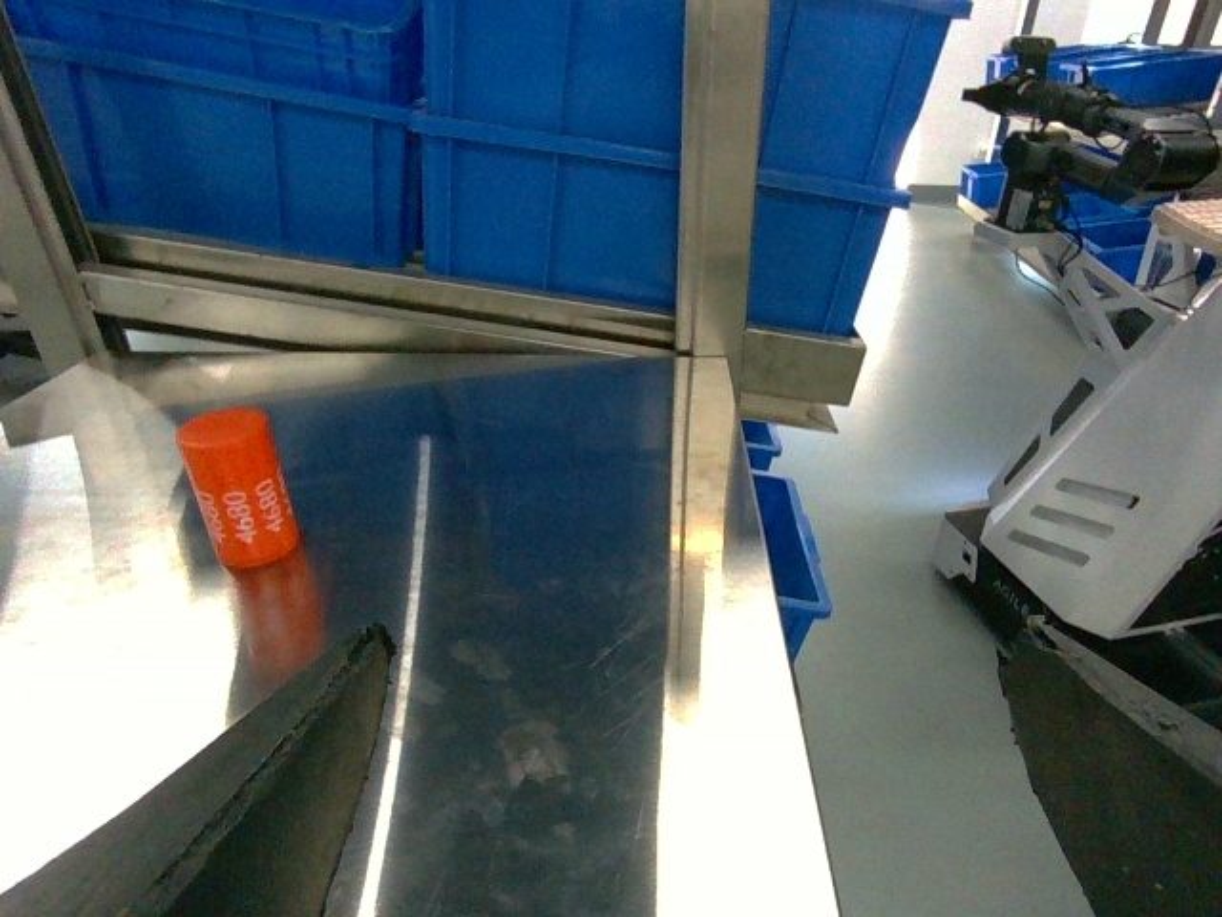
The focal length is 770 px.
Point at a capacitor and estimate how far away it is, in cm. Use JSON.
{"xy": [241, 488], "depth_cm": 42.2}
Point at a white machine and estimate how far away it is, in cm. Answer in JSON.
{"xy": [1127, 497], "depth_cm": 123.4}
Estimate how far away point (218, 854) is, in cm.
7.0
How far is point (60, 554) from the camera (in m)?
0.457
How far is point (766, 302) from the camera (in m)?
0.789
